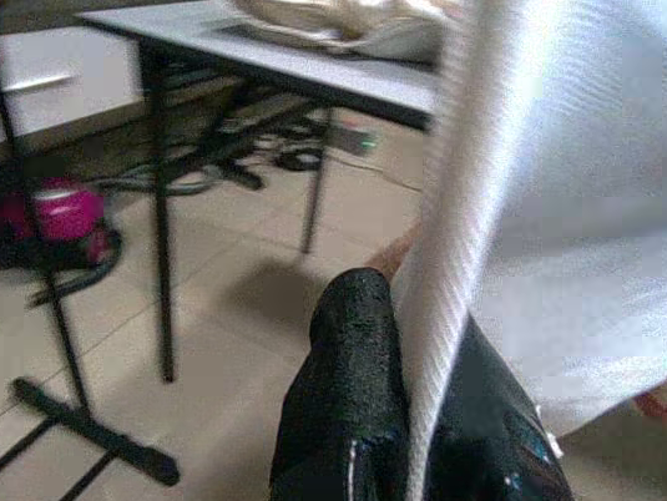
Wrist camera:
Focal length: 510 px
Operator: Point [389, 286] and point [408, 439]: which is further from the camera?
Robot: Point [389, 286].
Operator: point [338, 367] or point [155, 434] nearer to camera
Robot: Point [338, 367].
Operator: From the camera's point of view, which is nearer: point [74, 484] or point [368, 75]?
Robot: Point [368, 75].
Operator: What depth would a depth sensor at the camera report for point [333, 38]? In centimeters, please.
Robot: 64.8 centimetres.
